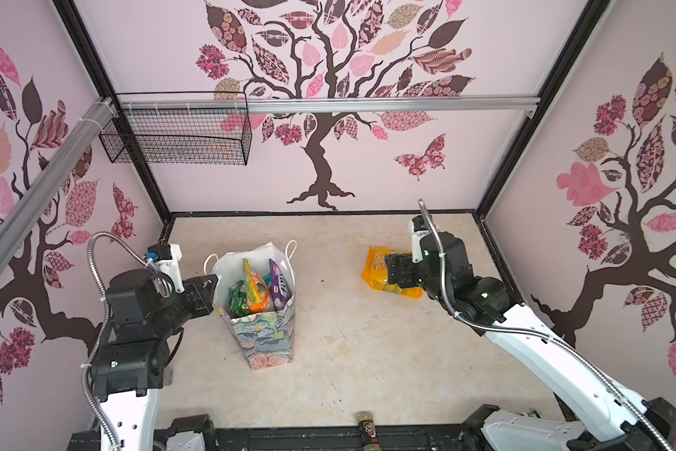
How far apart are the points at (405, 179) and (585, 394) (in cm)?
87.2
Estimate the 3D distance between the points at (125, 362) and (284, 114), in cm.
79.1
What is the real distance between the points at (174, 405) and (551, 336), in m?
0.804
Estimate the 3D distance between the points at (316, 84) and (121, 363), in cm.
81.0
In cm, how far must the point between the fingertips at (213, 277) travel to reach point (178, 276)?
11.0
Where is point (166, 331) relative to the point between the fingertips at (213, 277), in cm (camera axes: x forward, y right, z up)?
-15.7, -2.8, -6.9
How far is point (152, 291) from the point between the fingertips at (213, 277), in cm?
19.5
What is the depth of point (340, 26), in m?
0.806
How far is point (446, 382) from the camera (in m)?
0.864
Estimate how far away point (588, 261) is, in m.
0.810
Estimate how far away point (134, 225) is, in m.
1.059
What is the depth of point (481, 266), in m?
1.094
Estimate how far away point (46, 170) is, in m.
0.691
